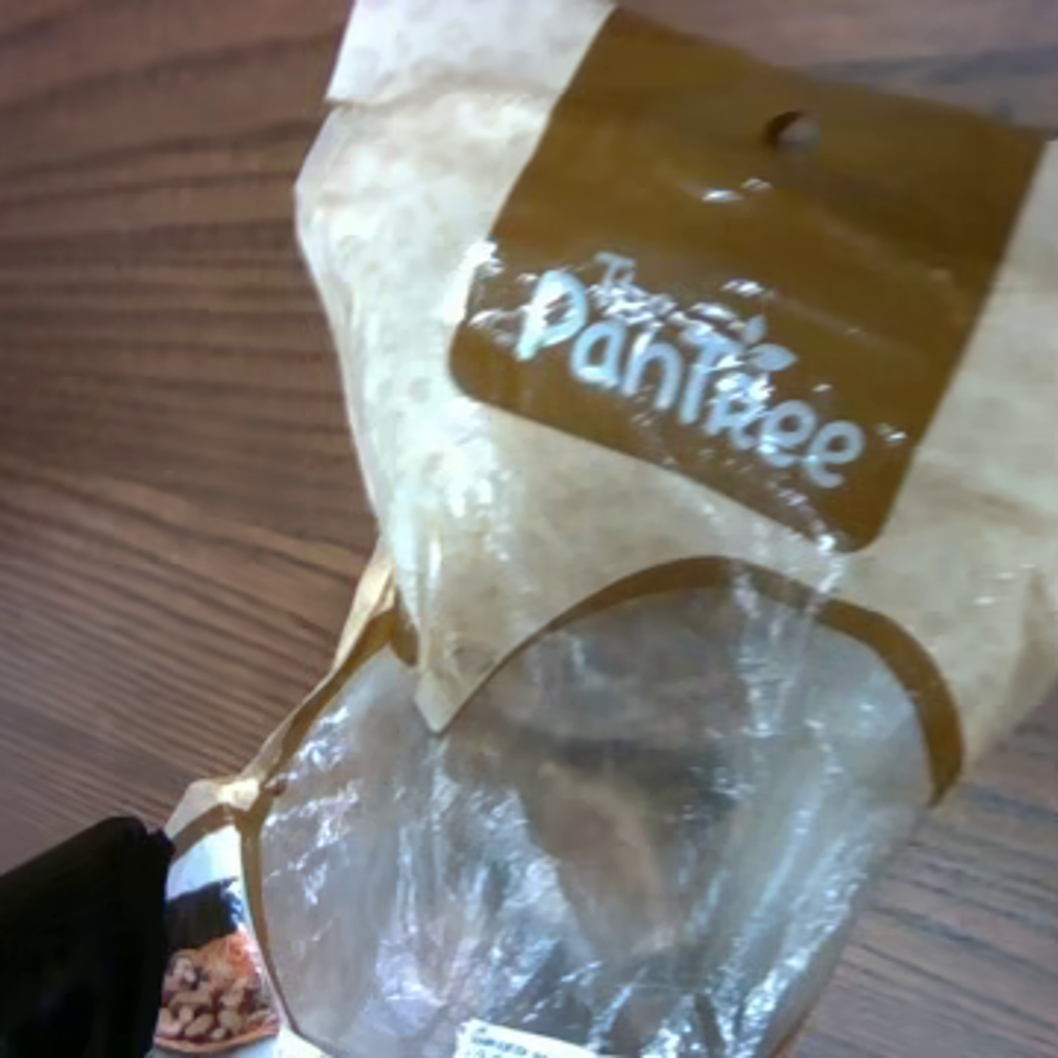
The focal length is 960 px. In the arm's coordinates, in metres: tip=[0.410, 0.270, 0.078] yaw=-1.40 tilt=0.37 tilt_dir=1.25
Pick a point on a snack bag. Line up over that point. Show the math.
Snack bag: at (812, 362)
Where the gripper would land: (794, 655)
Offset right in the image ≈ 0.001 m
Offset up in the image ≈ 0.046 m
Image right, in the arm's axes = (cos(yaw), sin(yaw)) = (cos(-1.40), sin(-1.40)) = (0.170, -0.985)
Image up, in the arm's axes = (-sin(yaw), cos(yaw)) = (0.985, 0.170)
Move = offset right × image right + offset up × image up = 0.001 × (0.170, -0.985) + 0.046 × (0.985, 0.170) = (0.045, 0.007) m
Goal = tip + move = (0.410, 0.270) + (0.045, 0.007) = (0.455, 0.277) m
Length of the move = √(0.045² + 0.007²) = 0.046 m
Already lined up (within 0.02 m)? 0.046 ≥ 0.02, so no
